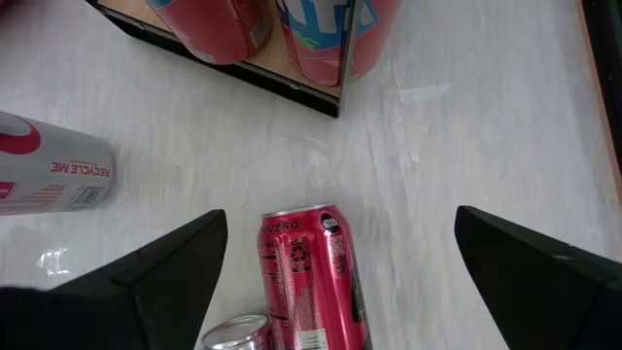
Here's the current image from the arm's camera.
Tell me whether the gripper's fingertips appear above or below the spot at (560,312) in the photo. above
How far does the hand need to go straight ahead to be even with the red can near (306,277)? 5.5 centimeters
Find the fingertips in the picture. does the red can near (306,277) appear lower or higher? lower
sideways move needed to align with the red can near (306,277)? left: 1.3 centimeters
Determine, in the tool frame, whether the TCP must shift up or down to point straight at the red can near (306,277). down
